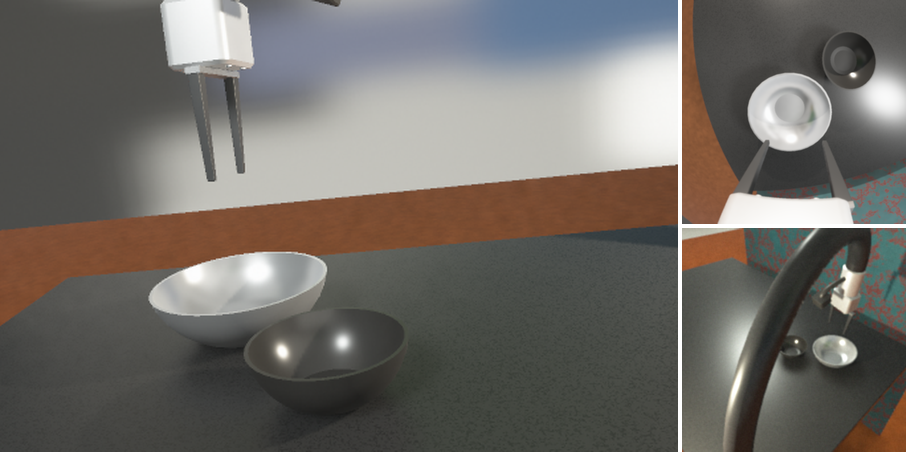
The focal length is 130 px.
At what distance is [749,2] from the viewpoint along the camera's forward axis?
0.683 feet

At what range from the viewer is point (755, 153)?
13.45 inches

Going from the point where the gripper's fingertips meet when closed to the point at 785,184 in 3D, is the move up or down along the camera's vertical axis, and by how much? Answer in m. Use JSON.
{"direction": "down", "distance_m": 0.201}

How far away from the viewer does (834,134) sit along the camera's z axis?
0.328 meters

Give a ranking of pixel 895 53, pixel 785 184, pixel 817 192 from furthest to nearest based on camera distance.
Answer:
1. pixel 817 192
2. pixel 785 184
3. pixel 895 53

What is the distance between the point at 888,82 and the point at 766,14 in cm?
33.7

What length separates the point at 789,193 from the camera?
1.686 ft

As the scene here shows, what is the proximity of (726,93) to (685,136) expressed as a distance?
1617 millimetres

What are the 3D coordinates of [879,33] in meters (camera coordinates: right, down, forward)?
(0.206, -0.192, 0.236)

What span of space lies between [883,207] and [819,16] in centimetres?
65.6

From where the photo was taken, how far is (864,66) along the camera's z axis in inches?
9.81

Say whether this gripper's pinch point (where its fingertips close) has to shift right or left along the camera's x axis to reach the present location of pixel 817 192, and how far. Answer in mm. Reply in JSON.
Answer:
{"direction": "right", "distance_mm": 93}

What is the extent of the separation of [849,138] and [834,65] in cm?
19.7

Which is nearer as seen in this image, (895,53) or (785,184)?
(895,53)

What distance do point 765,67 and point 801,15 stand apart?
0.136 meters

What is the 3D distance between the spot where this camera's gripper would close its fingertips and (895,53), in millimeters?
339

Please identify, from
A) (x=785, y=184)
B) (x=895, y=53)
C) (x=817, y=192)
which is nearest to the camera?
(x=895, y=53)

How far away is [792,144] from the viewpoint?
11.43 inches

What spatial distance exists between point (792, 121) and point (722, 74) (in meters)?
0.196

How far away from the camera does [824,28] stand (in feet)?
0.777

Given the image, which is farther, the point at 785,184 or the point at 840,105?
the point at 785,184

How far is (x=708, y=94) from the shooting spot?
277mm

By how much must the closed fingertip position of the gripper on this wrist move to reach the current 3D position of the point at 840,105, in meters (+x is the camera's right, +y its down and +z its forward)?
(0.109, -0.052, 0.143)

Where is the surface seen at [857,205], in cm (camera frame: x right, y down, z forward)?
(24.3, 37.0, 38.9)

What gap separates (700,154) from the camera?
137.7 centimetres

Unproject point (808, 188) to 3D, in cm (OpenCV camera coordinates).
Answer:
(6.1, 34.2, 52.7)
